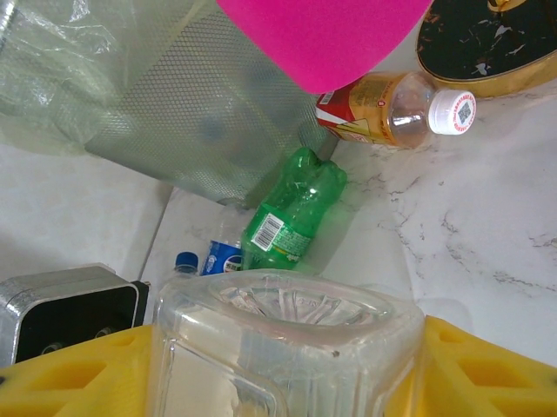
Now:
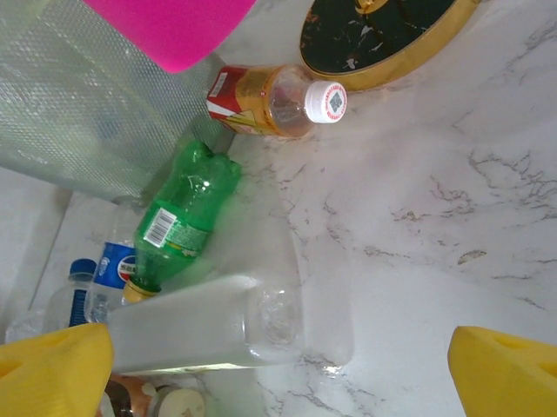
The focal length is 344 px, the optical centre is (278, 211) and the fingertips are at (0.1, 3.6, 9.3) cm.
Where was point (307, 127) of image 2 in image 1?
[424, 137]
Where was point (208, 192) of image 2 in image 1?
[314, 199]
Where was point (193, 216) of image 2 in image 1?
[299, 223]
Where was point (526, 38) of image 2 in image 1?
out of view
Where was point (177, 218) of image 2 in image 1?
[285, 224]
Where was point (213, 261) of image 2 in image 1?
[316, 267]
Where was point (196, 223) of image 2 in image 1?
[301, 229]
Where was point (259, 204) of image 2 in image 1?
[366, 214]
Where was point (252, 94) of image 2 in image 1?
[369, 103]
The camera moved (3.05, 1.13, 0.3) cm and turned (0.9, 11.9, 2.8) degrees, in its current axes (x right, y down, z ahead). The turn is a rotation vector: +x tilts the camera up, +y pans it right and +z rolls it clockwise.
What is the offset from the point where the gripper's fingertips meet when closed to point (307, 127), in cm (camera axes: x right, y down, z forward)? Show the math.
Same point in image 1: (424, 137)
Lens distortion: small
With the camera's turn undone = (424, 137) rotated by (-0.9, -11.9, -2.8) degrees = (342, 142)
Parallax in x = 342 - 307 = 35 px
Pixels from centre = 342 - 278 = 64 px
Depth = (focal length * move right - pixels from centre * move ahead) / parallax = (344 * 3.05 - 64 * 0.3) / 35 = (1049.2 - 19.2) / 35 = 1030 / 35 = 29.4 cm
Right of the camera = (x - centre x) * depth / focal length = (307 - 278) * 29.4 / 344 = 2.5 cm
Down from the camera = (y - centre y) * depth / focal length = (127 - 211) * 29.4 / 344 = -7.2 cm
From the fingertips = (right, down, depth) - fingertips = (2.5, -7.2, 29.4) - (0.1, 3.6, 9.3) = (2.4, -10.8, 20.1) cm
Would the fingertips close on that exact spot? no
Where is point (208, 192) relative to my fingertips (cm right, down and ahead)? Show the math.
Same point in image 1: (314, 199)
Lens distortion: small
With the camera's turn undone = (314, 199) rotated by (-0.9, -11.9, -2.8) degrees = (242, 204)
Parallax in x = 242 - 208 = 34 px
Pixels from centre = 242 - 278 = -36 px
Depth = (focal length * move right - pixels from centre * move ahead) / parallax = (344 * 3.05 - (-36) * 0.3) / 34 = (1049.2 - (-10.8)) / 34 = 1060 / 34 = 31.2 cm
Right of the camera = (x - centre x) * depth / focal length = (208 - 278) * 31.2 / 344 = -6.3 cm
Down from the camera = (y - centre y) * depth / focal length = (192 - 211) * 31.2 / 344 = -1.7 cm
From the fingertips = (right, down, depth) - fingertips = (-6.3, -1.7, 31.2) - (0.1, 3.6, 9.3) = (-6.4, -5.3, 21.9) cm
Would the fingertips close on that exact spot? no
